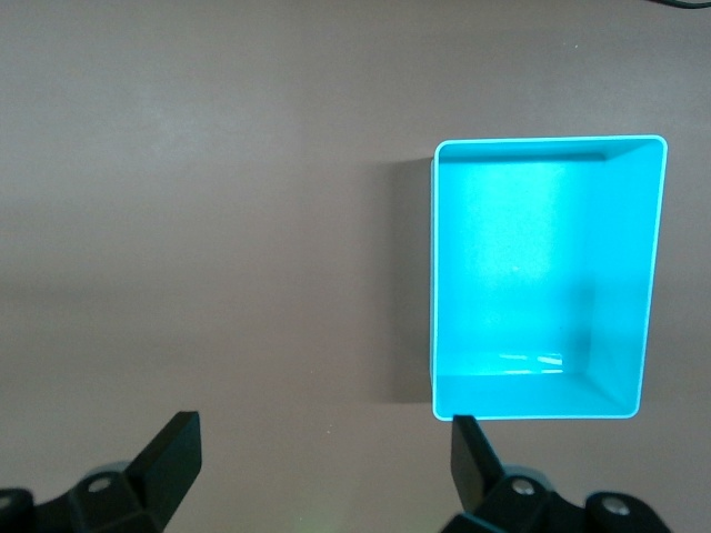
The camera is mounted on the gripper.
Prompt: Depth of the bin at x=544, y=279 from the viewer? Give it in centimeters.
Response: 56.8 cm or so.

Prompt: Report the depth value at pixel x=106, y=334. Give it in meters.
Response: I'd say 0.603 m.

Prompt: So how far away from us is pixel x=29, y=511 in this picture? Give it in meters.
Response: It's roughly 0.101 m from the lens.

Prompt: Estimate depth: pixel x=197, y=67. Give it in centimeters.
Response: Depth: 53.0 cm.

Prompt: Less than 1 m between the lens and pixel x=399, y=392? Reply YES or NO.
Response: YES

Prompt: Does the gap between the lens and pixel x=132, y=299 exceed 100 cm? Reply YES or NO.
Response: NO

